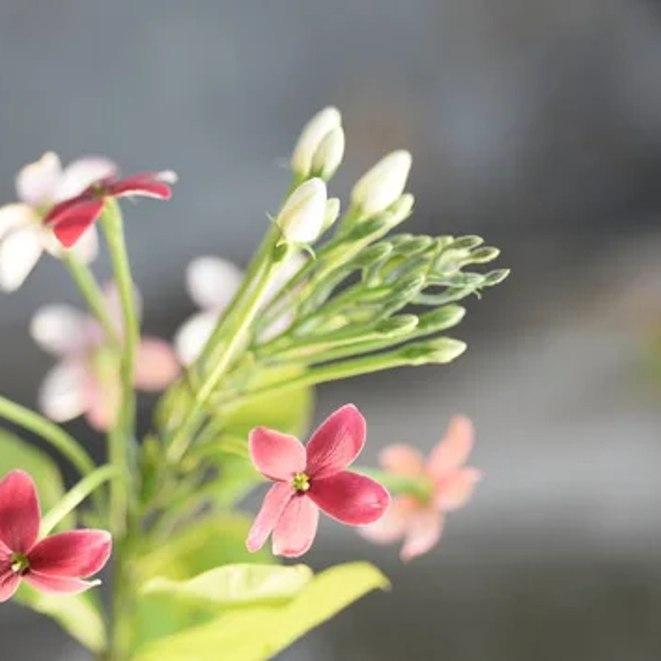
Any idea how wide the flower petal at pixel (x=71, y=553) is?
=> 9 mm
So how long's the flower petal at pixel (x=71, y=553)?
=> 16 mm
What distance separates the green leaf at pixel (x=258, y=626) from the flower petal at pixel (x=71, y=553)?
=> 64 mm
